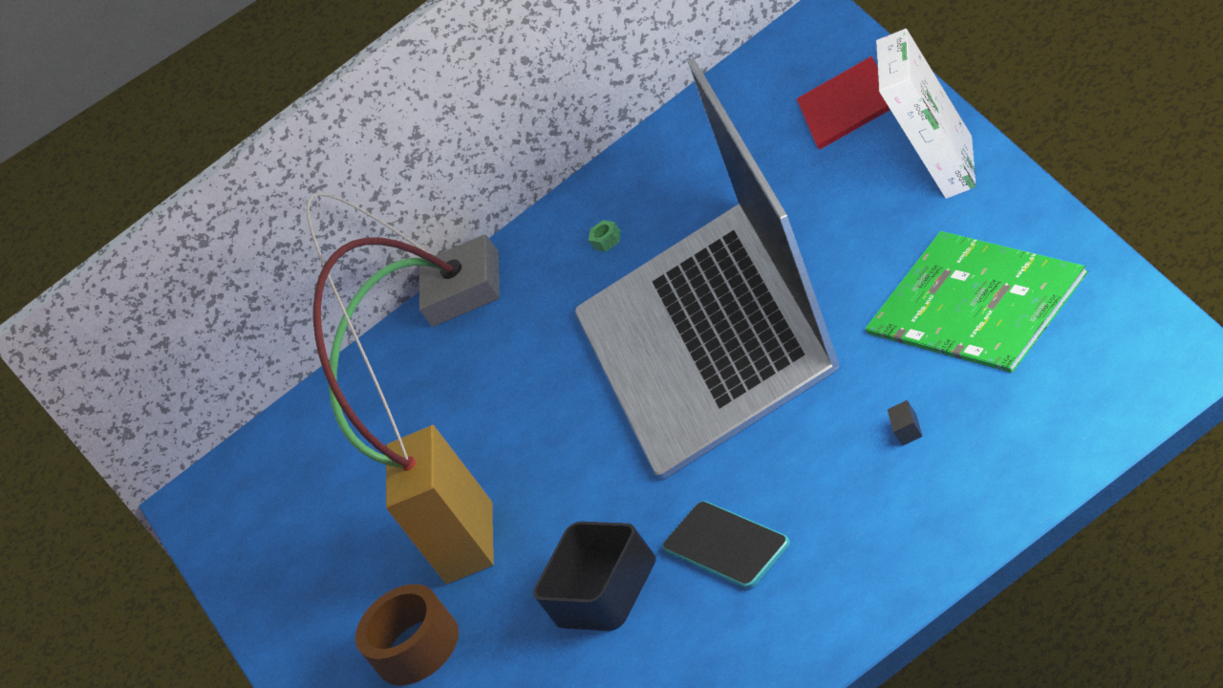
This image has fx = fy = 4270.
Prompt: From this vantage point, how far off is the block @ (905, 422) (metres)? Leave out the unit.
Response: 4.49

Prompt: Checking: how far is the book @ (976, 301) from the tray @ (594, 575) (metres)? Leave out the unit.
Response: 0.51

Prompt: Which is the more faraway one, the surface at (1187, 16) or the surface at (1007, 277)?
Response: surface at (1187, 16)

Prompt: Measure the straight-line distance from the block @ (905, 422) to the surface at (423, 23). Report lengths in metres. Leave out the unit.
Response: 0.83

Prompt: Is the surface at (956, 67) in excess of 9.7 meters from the lens? True or false?
Response: false

